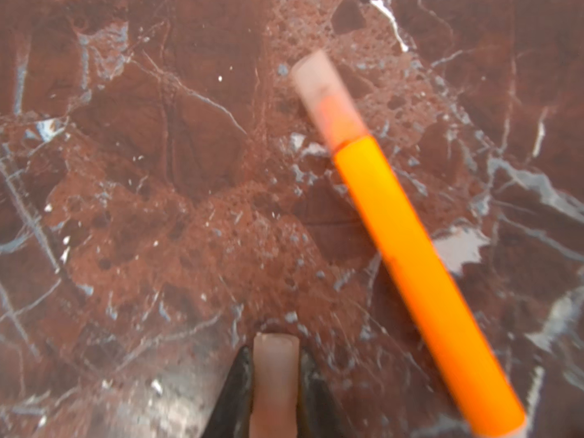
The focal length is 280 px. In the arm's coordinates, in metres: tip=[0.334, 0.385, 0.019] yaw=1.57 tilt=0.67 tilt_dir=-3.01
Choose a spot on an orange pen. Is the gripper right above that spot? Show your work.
Orange pen: pixel (480, 388)
Spot straight below the gripper: (268, 357)
Gap right in the picture: about 0.067 m
Gap up in the picture: about -0.007 m
Picture right, in the arm's axes = (cos(yaw), sin(yaw)) = (cos(1.57), sin(1.57)) = (0.001, 1.000)
Picture up, in the arm's axes = (-sin(yaw), cos(yaw)) = (-1.000, 0.001)
Move = gap right * picture right + gap up * picture up = 0.067 * (0.001, 1.000) + (-0.007) * (-1.000, 0.001) = (0.007, 0.067) m
Target = tip + move = (0.334, 0.385) + (0.007, 0.067) = (0.341, 0.452) m
Length of the move = sqrt(0.007^2 + 0.067^2) = 0.067 m
Lined up (within 0.02 m)? 0.067 >= 0.02, so no
